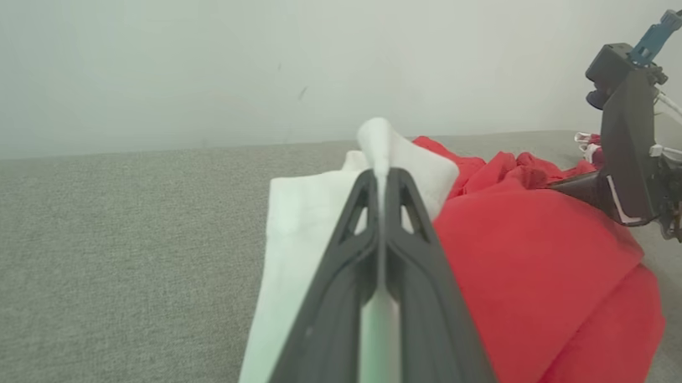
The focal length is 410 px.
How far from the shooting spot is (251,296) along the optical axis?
0.23 meters

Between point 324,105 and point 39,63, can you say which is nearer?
point 39,63

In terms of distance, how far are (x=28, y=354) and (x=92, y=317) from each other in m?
0.03

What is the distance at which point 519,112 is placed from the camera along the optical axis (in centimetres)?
70.6

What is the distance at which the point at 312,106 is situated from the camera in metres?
0.56

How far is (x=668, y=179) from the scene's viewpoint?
24.2 cm

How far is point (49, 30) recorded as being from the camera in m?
0.41

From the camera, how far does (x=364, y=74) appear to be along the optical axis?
0.56m

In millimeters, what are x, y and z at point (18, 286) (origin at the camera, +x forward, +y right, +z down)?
(214, -161, 48)

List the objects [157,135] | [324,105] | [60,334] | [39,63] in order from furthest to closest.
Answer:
[324,105] → [157,135] → [39,63] → [60,334]

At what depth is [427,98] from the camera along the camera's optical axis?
2.035 feet

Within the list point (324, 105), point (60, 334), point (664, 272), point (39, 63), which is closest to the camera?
point (60, 334)

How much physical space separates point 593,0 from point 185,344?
0.78m

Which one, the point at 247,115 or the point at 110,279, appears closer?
the point at 110,279

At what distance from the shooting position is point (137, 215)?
276mm

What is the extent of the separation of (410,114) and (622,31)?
0.46 m

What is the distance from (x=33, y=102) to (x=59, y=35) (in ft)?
0.26

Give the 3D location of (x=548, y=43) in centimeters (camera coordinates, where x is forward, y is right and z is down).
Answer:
(65.0, 35.4, -25.3)

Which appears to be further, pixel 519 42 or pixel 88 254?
pixel 519 42

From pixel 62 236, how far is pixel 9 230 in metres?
0.03

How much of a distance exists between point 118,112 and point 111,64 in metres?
0.06

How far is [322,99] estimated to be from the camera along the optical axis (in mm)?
561

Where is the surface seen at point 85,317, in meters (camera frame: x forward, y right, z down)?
(0.204, -0.122, 0.060)
